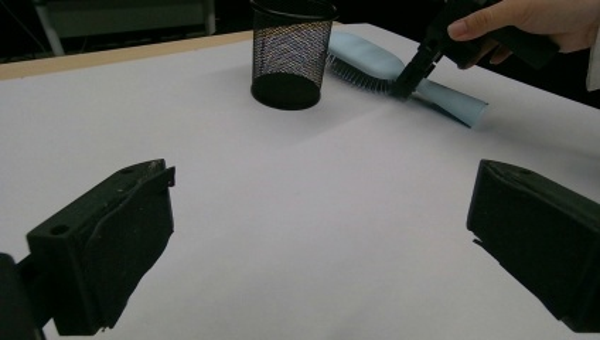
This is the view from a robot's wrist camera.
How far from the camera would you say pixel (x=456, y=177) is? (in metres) Approximately 0.287 metres
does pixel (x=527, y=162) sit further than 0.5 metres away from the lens Nope
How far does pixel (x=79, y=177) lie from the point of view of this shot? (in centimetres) Approximately 22.8 centimetres
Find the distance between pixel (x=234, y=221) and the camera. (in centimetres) Approximately 21.7 centimetres
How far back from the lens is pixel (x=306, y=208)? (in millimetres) Approximately 235 millimetres
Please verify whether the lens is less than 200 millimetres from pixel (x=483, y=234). Yep
